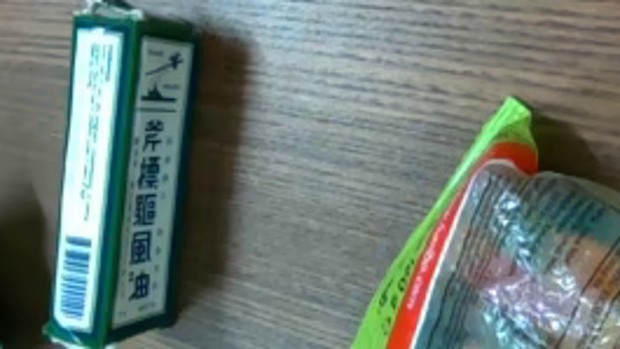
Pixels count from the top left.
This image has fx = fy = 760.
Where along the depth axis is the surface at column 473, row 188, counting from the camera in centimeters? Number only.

15.4

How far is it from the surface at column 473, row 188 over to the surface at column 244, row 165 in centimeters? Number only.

8.7

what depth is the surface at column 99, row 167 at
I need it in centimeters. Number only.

20.7

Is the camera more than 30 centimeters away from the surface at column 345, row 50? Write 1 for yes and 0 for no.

0

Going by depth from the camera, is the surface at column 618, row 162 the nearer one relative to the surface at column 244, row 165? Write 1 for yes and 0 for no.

1

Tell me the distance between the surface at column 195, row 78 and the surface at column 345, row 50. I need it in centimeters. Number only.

5.0

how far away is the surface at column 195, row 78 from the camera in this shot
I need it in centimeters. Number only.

22.9

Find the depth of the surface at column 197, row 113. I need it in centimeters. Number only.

23.1

